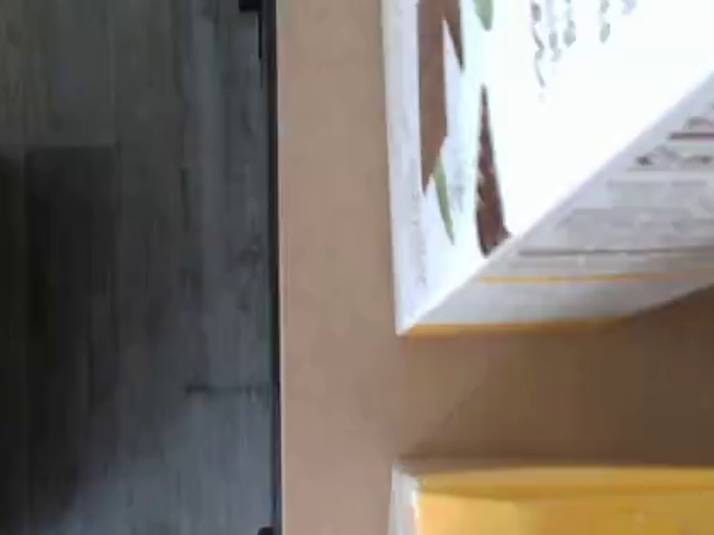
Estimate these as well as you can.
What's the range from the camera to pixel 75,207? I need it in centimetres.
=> 101.6 cm.
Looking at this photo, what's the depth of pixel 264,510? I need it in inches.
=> 38.5 in.
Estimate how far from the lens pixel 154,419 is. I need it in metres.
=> 0.985 m.
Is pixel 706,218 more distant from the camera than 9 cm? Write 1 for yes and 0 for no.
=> 1
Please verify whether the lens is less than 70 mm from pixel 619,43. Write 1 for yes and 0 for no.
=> 0
